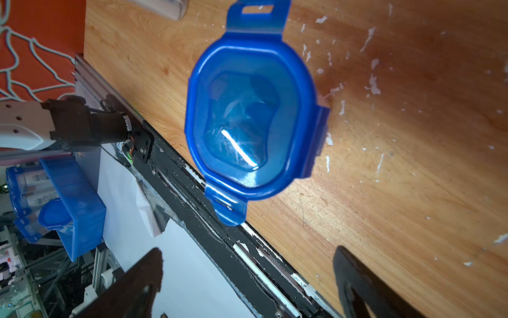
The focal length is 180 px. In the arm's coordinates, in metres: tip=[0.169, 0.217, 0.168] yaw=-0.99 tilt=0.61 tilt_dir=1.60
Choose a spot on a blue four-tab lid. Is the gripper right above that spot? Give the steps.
Blue four-tab lid: pixel (256, 127)
Spot straight below the gripper: (312, 179)
Error right in the picture ≈ -0.002 m
Error up in the picture ≈ 0.064 m
Picture right, in the arm's axes = (cos(yaw), sin(yaw)) = (cos(-0.99), sin(-0.99)) = (0.549, -0.836)
Picture up, in the arm's axes = (-sin(yaw), cos(yaw)) = (0.836, 0.549)
Move = error right · picture right + error up · picture up = -0.002 · (0.549, -0.836) + 0.064 · (0.836, 0.549) = (0.052, 0.037) m
Goal = tip + move = (0.169, 0.217) + (0.052, 0.037) = (0.221, 0.254) m
Length of the move = √(0.052² + 0.037²) = 0.064 m
Lined up (within 0.02 m)? 0.064 ≥ 0.02, so no
